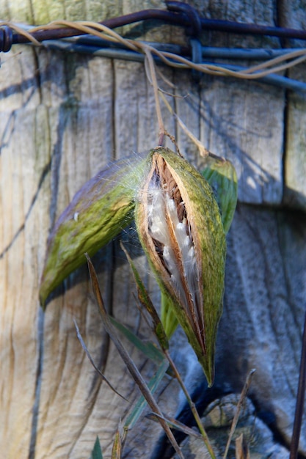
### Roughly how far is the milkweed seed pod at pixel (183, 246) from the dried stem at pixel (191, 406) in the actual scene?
3 in

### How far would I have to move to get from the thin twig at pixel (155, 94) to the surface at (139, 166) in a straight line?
1 in

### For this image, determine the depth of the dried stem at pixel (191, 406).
12 in

